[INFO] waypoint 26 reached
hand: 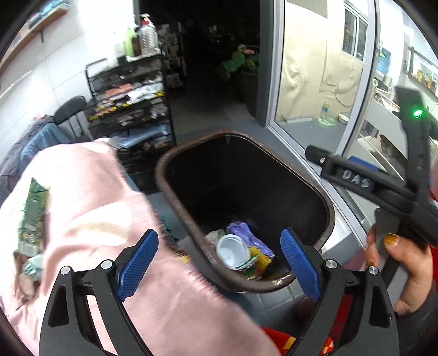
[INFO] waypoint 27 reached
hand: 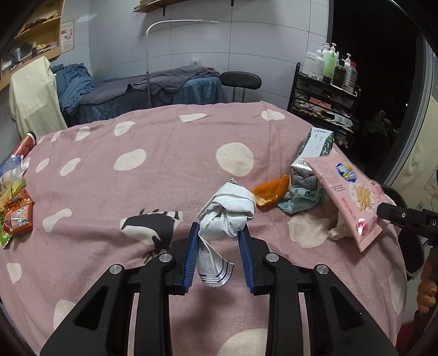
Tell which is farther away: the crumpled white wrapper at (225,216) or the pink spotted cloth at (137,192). pink spotted cloth
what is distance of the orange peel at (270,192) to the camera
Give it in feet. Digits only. 0.8
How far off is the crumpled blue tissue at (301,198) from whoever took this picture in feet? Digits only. 0.7
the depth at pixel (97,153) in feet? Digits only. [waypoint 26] 1.0
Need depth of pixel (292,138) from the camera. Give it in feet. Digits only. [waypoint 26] 4.3
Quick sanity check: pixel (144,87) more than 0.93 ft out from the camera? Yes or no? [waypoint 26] yes
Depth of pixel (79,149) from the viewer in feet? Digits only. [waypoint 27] 1.1
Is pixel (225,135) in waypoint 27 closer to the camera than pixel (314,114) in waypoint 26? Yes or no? yes
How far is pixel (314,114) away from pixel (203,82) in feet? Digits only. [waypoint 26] 7.2
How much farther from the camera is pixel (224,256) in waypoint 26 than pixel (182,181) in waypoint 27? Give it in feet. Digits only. 0.5
